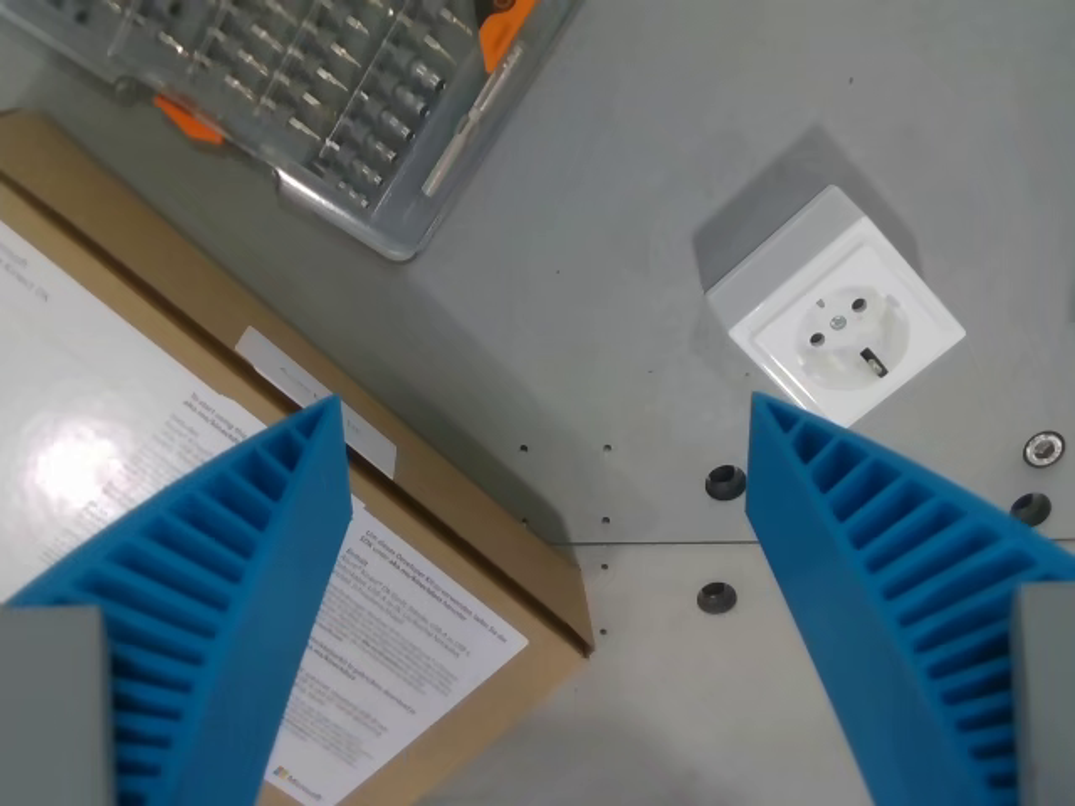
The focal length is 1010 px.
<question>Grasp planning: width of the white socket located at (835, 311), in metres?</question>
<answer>0.061 m</answer>
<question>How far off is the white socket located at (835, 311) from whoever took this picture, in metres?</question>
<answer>0.371 m</answer>
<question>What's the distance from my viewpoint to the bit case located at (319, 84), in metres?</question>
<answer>0.356 m</answer>
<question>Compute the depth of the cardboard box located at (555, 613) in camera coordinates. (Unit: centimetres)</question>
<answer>40.7 cm</answer>
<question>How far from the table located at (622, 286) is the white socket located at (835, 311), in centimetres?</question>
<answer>8.4 cm</answer>
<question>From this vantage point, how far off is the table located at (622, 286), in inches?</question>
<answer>16.0 in</answer>
